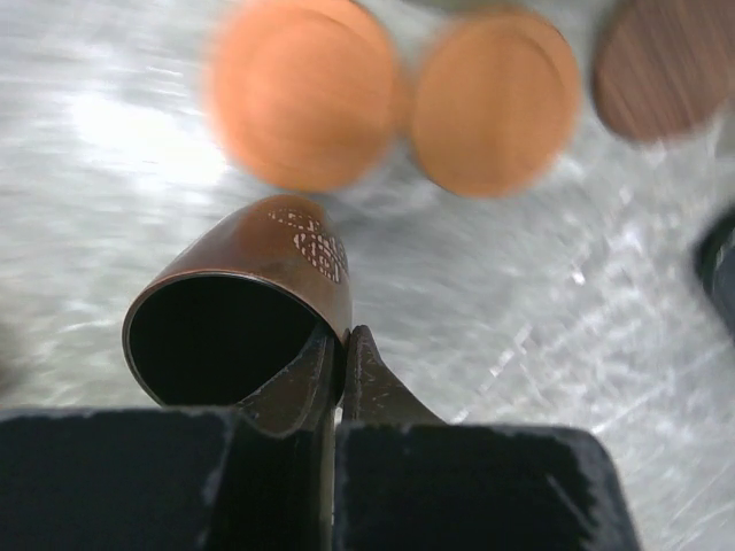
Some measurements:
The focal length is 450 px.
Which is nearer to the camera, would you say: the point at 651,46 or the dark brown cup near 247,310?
The dark brown cup near 247,310
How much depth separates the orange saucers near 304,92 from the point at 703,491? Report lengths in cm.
21.8 cm
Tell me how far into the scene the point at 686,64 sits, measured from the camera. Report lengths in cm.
22.6 cm
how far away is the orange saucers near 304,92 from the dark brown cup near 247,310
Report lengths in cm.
10.6 cm
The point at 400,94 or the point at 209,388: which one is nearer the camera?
The point at 209,388
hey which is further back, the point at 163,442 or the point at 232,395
The point at 232,395
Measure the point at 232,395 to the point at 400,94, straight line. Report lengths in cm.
15.3 cm
